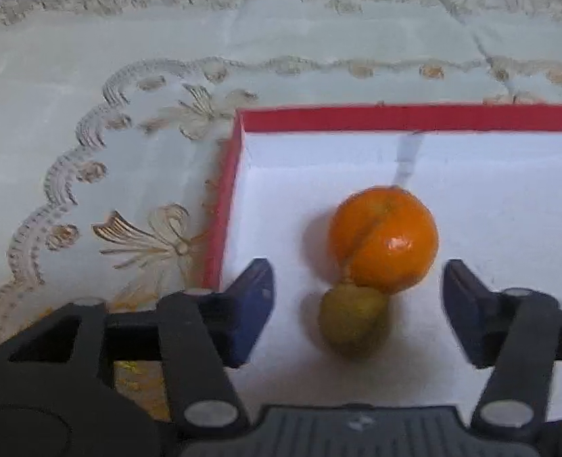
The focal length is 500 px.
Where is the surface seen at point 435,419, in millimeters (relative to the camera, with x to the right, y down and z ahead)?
(20, 26, 62)

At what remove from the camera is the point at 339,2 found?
0.449 m

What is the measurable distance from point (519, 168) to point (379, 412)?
0.745ft

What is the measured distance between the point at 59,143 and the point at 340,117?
0.576 ft

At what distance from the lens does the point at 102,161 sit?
27.6cm

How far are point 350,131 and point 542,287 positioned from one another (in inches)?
4.79

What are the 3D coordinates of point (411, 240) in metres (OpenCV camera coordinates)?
(0.048, 0.005, 0.184)

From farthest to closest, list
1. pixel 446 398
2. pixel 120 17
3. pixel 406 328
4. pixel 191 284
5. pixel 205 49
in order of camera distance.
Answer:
pixel 120 17 → pixel 205 49 → pixel 191 284 → pixel 406 328 → pixel 446 398

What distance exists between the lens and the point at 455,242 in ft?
0.713

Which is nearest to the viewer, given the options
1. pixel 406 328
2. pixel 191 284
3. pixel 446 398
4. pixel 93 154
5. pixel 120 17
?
pixel 446 398

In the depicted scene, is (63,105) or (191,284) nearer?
(191,284)

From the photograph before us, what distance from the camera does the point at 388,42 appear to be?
1.252 feet

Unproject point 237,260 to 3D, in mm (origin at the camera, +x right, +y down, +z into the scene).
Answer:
(-19, 14, 219)

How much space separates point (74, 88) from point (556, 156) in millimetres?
330

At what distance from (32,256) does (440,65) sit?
0.302 metres

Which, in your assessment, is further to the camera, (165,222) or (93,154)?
(93,154)

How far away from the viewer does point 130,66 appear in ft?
1.198

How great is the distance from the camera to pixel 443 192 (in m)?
0.241

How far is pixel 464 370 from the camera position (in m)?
0.173

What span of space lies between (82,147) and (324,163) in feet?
0.487

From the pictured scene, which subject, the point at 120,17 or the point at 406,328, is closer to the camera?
the point at 406,328

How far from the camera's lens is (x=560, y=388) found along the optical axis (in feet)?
0.511

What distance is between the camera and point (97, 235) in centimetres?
23.5
